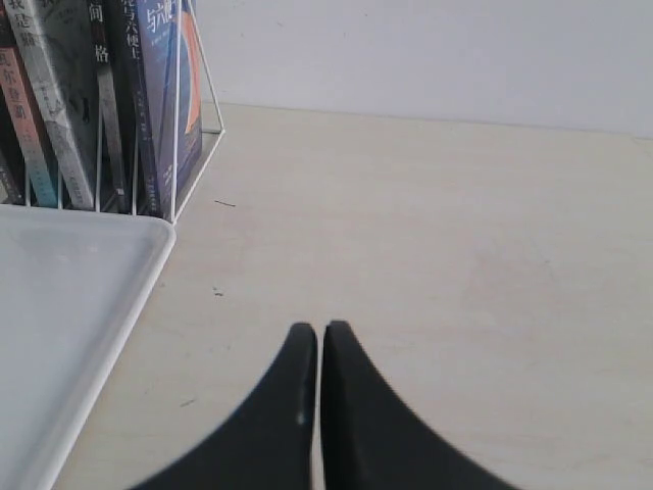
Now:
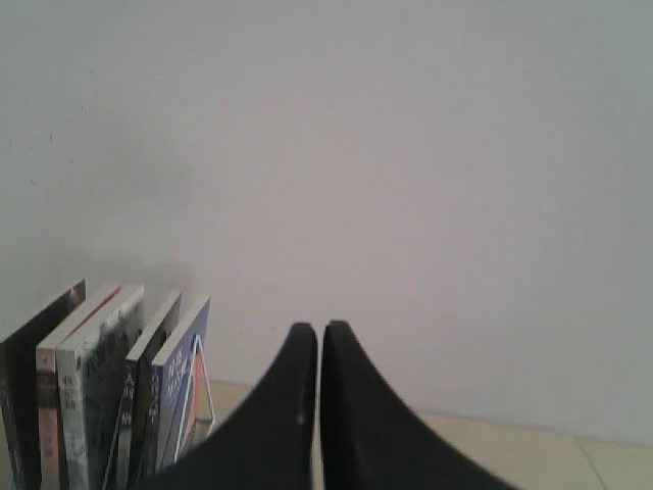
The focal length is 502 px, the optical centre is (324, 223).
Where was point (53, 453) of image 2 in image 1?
[25, 113]
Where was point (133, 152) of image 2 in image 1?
out of view
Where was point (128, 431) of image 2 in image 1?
[107, 72]
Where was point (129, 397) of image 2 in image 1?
[97, 19]
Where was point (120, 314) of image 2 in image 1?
out of view
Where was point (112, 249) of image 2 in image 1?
out of view
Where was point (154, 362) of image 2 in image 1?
out of view
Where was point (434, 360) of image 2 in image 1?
[474, 53]
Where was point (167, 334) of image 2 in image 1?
out of view
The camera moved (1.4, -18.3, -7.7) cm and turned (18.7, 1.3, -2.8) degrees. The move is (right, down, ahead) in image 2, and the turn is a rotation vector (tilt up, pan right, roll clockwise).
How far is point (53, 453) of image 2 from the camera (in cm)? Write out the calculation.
Same point in image 1: (25, 113)
Lens distortion: small
Without the rotation = (25, 113) rotated by (-18.7, -1.3, 2.8) degrees = (18, 264)
Parallax in y = 264 - 453 = -189 px
Pixels from centre = 264 - 223 = 41 px
Depth = (focal length * move down - pixels from centre * move ahead) / parallax = (502 * (-18.3) - 41 * (-7.7)) / (-189) = (-9186.6 - (-315.7)) / (-189) = -8870.9 / (-189) = 46.9 cm
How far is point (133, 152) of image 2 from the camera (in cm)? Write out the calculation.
Same point in image 1: out of view, so can't triangulate
Depth by eye ~ 65.8 cm
